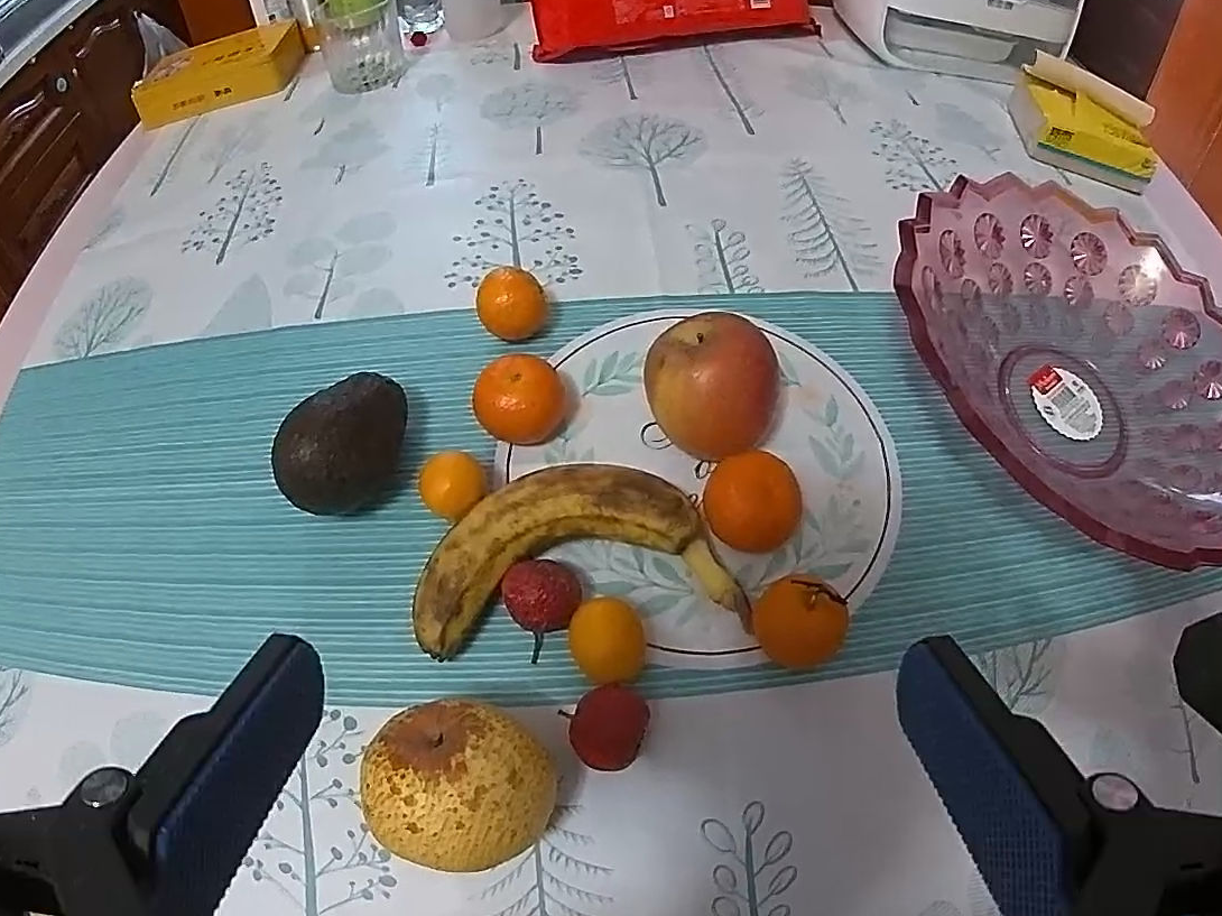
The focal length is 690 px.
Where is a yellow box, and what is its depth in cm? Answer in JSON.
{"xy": [220, 72], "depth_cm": 55.8}
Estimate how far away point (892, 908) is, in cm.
22.3
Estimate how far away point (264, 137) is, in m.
0.539
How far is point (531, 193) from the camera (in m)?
0.465
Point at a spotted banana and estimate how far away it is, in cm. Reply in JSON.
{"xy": [544, 520], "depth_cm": 29.7}
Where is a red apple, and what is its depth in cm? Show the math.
Position in the image: (711, 385)
Opposite edges: (649, 406), (780, 364)
Size in pixels = √((780 - 649)² + (406 - 364)²) = 138 px
Physical size ≈ 6.6 cm
Distance from the camera = focal length · physical size / size in pixels = 690 · 6.6 / 138 = 33.0 cm
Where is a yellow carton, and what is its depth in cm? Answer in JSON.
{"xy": [1084, 120], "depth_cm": 46.1}
